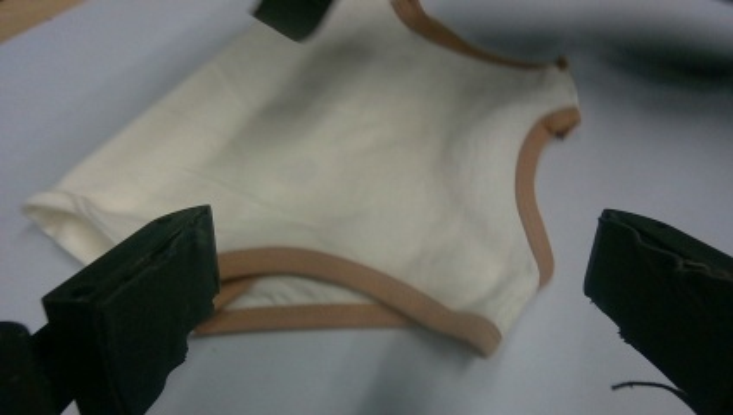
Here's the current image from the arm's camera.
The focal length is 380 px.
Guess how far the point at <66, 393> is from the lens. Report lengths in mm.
approx. 57 millimetres
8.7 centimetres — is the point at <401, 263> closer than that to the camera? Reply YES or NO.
NO
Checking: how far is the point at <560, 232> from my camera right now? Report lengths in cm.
approx. 19.6 centimetres
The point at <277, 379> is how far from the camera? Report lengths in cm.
approx. 14.9 centimetres
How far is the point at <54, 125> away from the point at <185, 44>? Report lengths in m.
approx. 0.101 metres
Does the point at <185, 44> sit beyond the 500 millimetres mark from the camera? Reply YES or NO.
NO
